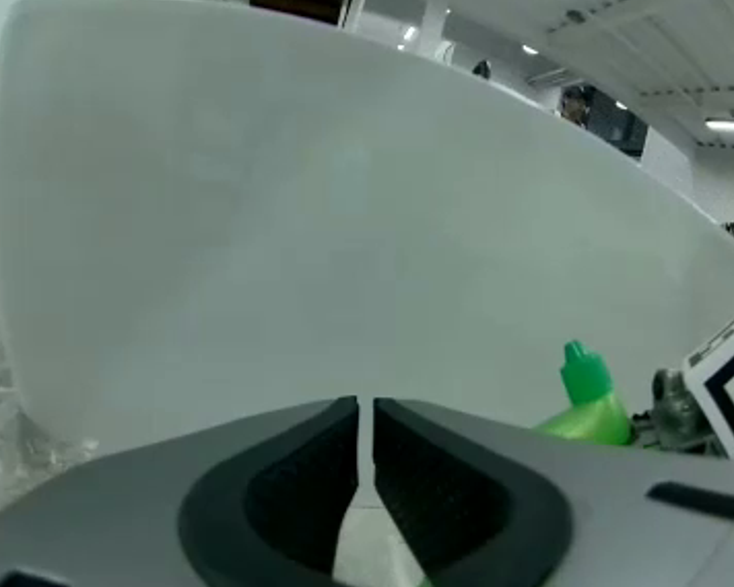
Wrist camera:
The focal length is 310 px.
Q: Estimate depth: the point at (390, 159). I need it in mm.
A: It's roughly 250 millimeters from the lens.
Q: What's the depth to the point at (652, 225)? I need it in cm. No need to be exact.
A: I'd say 31 centimeters.
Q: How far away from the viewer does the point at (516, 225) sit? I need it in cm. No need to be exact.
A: 29 centimeters.
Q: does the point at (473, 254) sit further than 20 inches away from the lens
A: no
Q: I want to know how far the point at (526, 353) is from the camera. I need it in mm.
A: Close to 370 millimeters.
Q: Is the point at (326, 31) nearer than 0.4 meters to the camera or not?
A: yes
